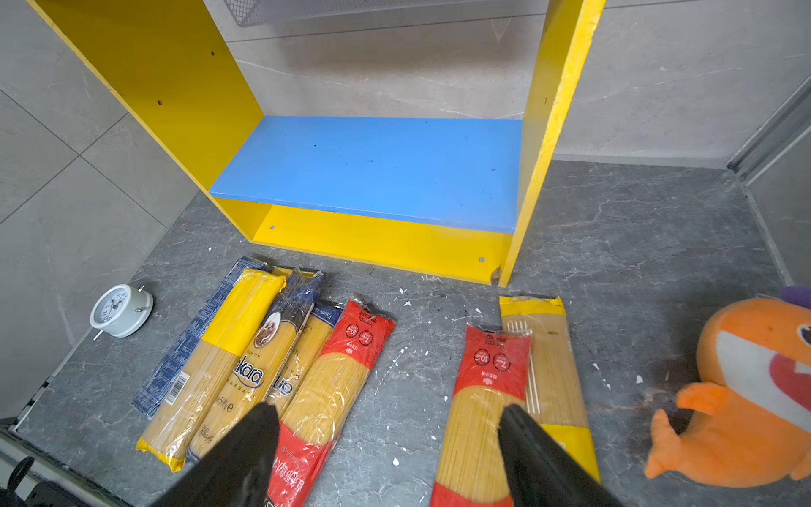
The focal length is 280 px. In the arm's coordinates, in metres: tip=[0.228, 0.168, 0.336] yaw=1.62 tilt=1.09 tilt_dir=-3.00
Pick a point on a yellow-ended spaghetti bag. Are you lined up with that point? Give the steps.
Yellow-ended spaghetti bag: pixel (173, 426)
Spot straight below the gripper: (428, 453)
Gap right in the image ≈ -0.332 m
Gap up in the image ≈ 0.030 m
Image right, in the arm's axes = (cos(yaw), sin(yaw)) = (cos(1.62), sin(1.62)) = (-0.049, 0.999)
Image up, in the arm's axes = (-sin(yaw), cos(yaw)) = (-0.999, -0.049)
Move = gap right × image right + gap up × image up = -0.332 × (-0.049, 0.999) + 0.030 × (-0.999, -0.049) = (-0.014, -0.333) m
Goal = tip + move = (0.228, 0.168) + (-0.014, -0.333) = (0.214, -0.165) m
Length of the move = √((-0.014)² + (-0.333)²) = 0.333 m
Lined up (within 0.02 m)? 0.333 ≥ 0.02, so no
